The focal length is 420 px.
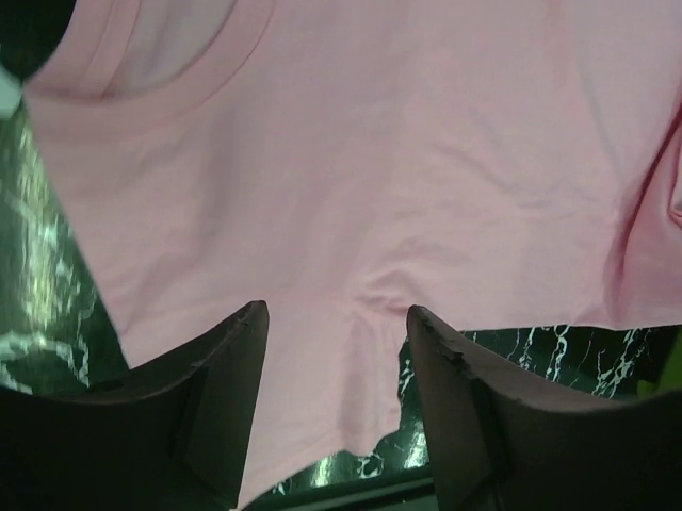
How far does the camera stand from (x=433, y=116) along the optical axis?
0.285 meters

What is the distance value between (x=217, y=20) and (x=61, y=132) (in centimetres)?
9.7

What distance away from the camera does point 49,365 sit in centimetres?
24.0

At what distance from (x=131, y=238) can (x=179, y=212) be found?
0.030 meters

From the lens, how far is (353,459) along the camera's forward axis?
14.67 inches

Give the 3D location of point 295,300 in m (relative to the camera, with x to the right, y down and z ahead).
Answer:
(-0.033, 0.029, 0.292)

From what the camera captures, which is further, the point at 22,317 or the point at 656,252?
the point at 656,252

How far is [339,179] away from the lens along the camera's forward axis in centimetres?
27.3

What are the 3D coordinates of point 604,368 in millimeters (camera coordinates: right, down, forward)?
(317, 132, 497)

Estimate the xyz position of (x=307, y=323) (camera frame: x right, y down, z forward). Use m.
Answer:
(-0.026, 0.046, 0.302)

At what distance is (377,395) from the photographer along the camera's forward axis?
1.170 feet

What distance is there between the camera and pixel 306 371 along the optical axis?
0.317 metres

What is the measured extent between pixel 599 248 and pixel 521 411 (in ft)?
1.379

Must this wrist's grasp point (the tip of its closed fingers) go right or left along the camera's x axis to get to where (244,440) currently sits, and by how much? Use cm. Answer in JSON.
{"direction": "left", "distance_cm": 2.7}

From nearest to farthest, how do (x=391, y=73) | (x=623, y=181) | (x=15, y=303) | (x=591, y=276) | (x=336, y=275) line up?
(x=15, y=303) → (x=391, y=73) → (x=336, y=275) → (x=623, y=181) → (x=591, y=276)

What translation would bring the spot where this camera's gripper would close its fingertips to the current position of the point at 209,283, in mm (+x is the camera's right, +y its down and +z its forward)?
(-82, -4, 113)

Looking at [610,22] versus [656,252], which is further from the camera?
[656,252]

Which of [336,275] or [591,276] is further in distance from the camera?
[591,276]

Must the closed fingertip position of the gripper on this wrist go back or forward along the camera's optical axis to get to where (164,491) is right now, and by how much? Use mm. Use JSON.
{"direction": "back", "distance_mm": 76}

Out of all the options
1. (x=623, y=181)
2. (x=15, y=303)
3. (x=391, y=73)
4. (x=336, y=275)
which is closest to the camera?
(x=15, y=303)

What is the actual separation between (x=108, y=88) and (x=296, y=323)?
0.595ft

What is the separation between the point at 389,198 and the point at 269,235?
0.089 m

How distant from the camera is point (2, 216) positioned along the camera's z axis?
8.12 inches

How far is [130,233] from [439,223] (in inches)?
8.36

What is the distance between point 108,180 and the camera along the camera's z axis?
0.720ft

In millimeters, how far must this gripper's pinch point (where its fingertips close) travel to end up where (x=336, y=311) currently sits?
160

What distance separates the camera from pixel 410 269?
12.73 inches
